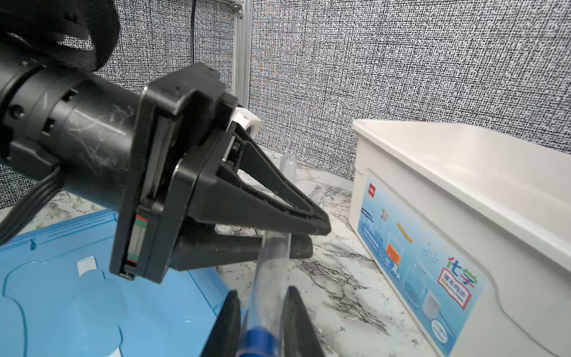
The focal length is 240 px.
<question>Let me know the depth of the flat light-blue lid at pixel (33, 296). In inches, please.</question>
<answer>9.7 inches</answer>
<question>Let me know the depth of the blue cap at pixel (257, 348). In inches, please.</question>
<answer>2.9 inches</answer>
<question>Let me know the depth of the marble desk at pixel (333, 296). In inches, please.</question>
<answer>12.7 inches</answer>
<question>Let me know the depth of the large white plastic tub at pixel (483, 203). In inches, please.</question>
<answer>7.9 inches</answer>
